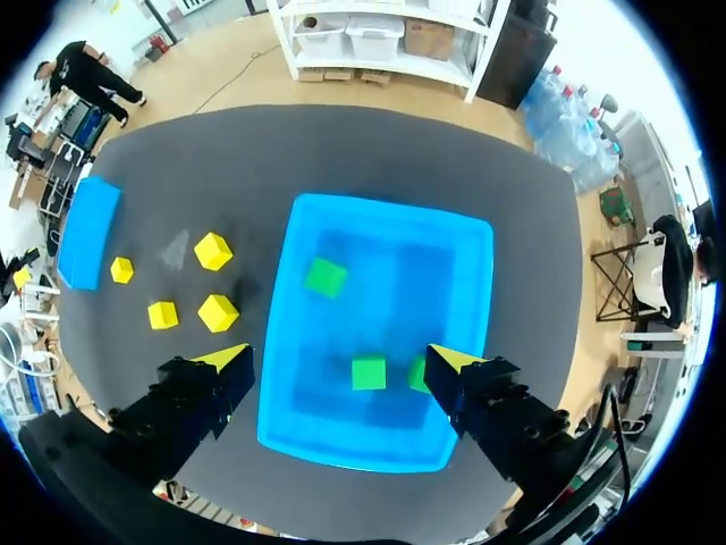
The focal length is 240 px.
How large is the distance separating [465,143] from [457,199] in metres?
0.090

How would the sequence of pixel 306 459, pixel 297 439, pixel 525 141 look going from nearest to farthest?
pixel 306 459 < pixel 297 439 < pixel 525 141

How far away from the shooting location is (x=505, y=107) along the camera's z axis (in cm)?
102.5

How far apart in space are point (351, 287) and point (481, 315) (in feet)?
0.425

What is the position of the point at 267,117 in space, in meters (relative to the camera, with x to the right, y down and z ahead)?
(-0.122, -0.221, 0.296)

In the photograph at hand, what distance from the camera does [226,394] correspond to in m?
0.069

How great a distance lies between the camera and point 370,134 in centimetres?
27.4

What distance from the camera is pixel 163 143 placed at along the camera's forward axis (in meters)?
0.320

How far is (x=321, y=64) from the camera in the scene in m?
1.018

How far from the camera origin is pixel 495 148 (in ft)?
0.847

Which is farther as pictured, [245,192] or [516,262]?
[245,192]

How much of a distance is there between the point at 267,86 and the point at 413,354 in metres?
1.711

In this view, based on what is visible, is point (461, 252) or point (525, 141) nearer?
point (461, 252)

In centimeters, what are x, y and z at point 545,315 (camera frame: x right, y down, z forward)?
(24.7, 6.3, 22.2)

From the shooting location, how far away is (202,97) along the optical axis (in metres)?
1.265

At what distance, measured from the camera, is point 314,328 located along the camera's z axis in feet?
0.787

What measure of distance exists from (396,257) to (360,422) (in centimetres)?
18.4

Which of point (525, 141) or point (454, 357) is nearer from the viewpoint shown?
point (454, 357)

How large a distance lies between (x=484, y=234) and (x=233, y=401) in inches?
7.90

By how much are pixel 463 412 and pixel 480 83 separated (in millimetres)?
1587

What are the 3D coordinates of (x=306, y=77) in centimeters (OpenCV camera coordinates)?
(-26.1, -116.7, 114.4)

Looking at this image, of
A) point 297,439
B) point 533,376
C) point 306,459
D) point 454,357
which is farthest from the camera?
point 533,376

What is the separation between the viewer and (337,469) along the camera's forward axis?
0.212 metres
